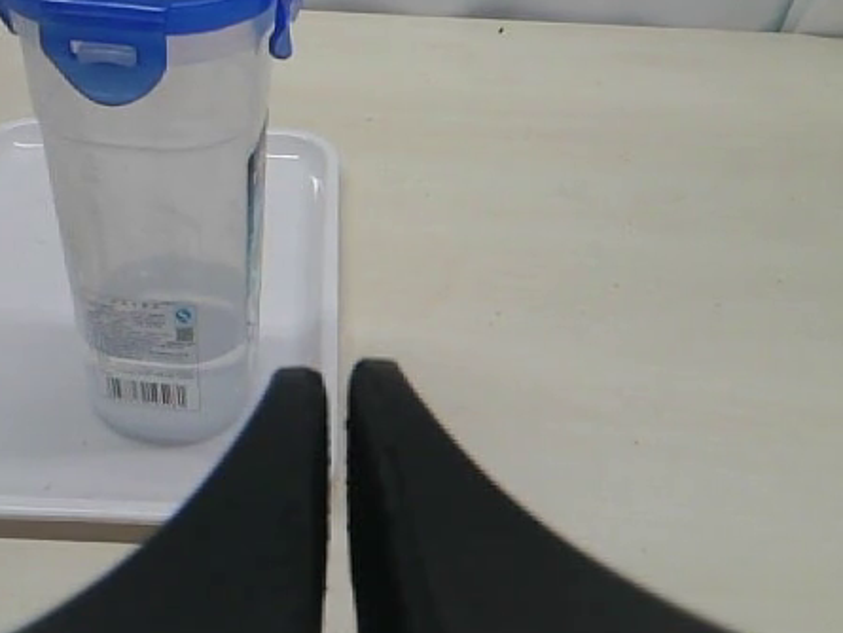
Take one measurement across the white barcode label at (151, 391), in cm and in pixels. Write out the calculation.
Real span ≈ 3.4 cm
Edges: (105, 387), (198, 397)
Span in pixels = √((198 - 105)² + (397 - 387)²) = 94 px
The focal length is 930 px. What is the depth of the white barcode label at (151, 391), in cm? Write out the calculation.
Depth = focal length · real span / span in pixels = 930 · 3.4 / 94 = 33.6 cm
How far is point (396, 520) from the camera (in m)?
0.08
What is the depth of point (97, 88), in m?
0.25
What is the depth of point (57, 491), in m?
0.34
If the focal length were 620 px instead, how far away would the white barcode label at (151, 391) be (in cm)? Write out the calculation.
Depth = focal length · real span / span in pixels = 620 · 3.4 / 94 = 22.4 cm
